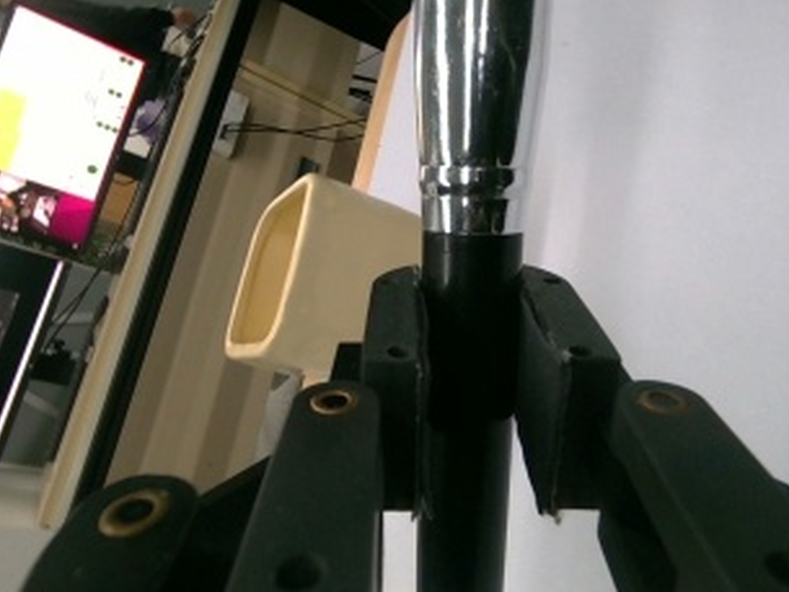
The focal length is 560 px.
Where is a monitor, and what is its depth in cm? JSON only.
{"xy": [53, 112], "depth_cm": 152.9}
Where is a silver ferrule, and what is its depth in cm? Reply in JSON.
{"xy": [479, 109], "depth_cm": 7.3}
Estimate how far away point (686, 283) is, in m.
0.20
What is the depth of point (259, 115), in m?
1.52
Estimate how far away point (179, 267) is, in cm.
137.3
